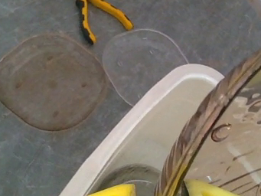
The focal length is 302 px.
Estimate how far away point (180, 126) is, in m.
0.390
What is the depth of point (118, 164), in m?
0.411
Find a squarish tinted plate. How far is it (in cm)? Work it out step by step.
Location: (52, 83)
Endpoints: (13, 49), (90, 114)
Apparent span = √((90 − 13)² + (114 − 49)²) = 101 px
True span ≈ 14.7 cm
Depth = focal length × true span ÷ apparent span = 302 × 14.7 ÷ 101 = 44.0 cm
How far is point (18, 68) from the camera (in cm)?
42.8
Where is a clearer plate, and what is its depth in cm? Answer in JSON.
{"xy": [143, 57], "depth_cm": 51.3}
